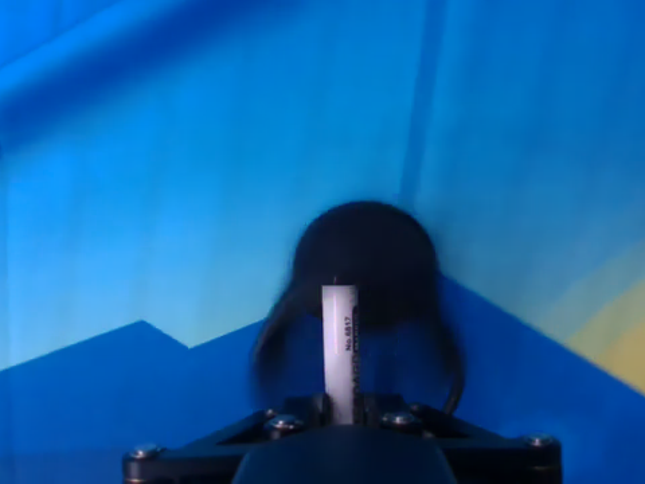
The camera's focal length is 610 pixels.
Input: What depth does the camera see the spot at pixel x=152, y=273 at? Report lengths in m.
Output: 0.353 m
Input: How far does the spot at pixel x=164, y=101 sit from the spot at pixel x=574, y=210? Report lengths in m.
Output: 0.235 m
Input: What's the 3D distance the spot at pixel x=610, y=426 to the spot at pixel x=608, y=442? Report lengths in m.
Output: 0.011 m
Input: How far back from the lens is the spot at pixel x=563, y=221? Report lengths in m.
Output: 0.342 m
